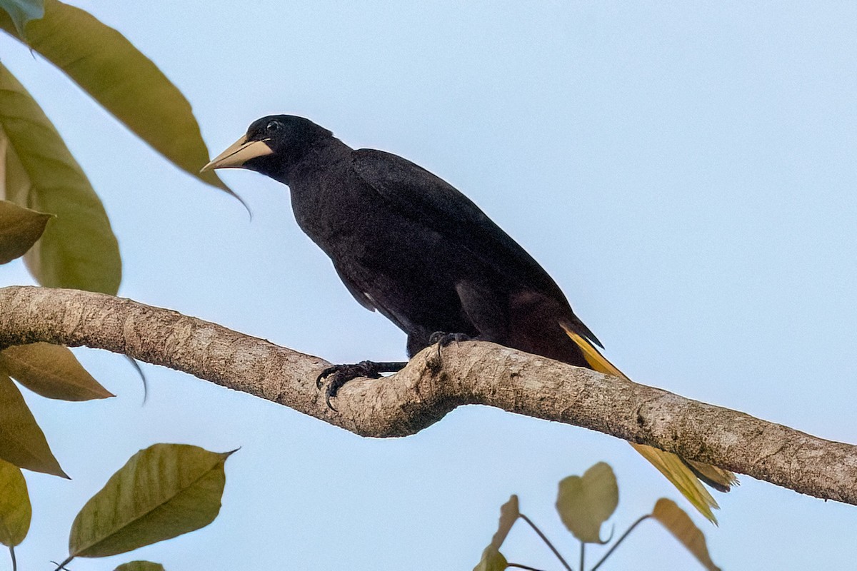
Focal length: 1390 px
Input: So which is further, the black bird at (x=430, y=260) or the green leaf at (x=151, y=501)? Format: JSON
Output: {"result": "black bird"}
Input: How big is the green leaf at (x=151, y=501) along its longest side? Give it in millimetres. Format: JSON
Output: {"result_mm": 100}
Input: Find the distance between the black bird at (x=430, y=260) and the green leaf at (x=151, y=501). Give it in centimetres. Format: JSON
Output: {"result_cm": 28.8}
